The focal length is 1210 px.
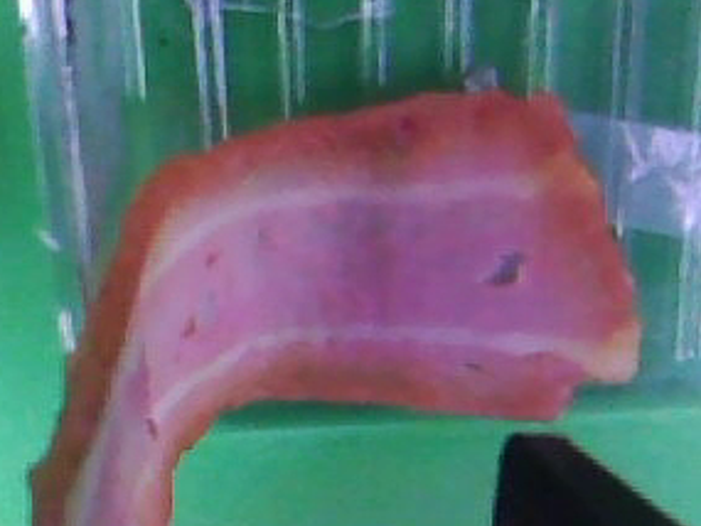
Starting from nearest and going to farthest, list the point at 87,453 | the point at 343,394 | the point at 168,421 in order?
the point at 87,453, the point at 168,421, the point at 343,394

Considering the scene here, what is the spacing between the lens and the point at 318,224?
0.540 ft

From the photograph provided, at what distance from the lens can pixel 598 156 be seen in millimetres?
171

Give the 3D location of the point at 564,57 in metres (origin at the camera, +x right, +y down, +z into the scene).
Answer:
(0.028, -0.027, 0.167)

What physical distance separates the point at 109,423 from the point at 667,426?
105 millimetres

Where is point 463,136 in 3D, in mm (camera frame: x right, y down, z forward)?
(15, -17, 163)

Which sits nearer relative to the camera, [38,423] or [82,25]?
[82,25]

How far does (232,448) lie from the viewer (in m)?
0.187

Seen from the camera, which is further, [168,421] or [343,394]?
[343,394]

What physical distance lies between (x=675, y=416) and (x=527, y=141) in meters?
0.055

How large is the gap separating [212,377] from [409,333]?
2.9cm

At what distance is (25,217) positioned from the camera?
0.168 m

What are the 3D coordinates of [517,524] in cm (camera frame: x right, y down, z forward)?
(1.5, 2.4, 11.6)

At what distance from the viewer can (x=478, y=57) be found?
16.5 centimetres

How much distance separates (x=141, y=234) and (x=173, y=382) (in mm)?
26

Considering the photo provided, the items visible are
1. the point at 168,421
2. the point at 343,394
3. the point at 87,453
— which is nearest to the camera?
the point at 87,453

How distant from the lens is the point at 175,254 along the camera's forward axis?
148 mm

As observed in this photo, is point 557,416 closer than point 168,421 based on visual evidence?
No

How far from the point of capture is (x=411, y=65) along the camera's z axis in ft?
0.539

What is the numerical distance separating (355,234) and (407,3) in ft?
0.103

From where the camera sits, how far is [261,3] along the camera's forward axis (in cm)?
15.8

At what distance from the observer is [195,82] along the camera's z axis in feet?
0.528
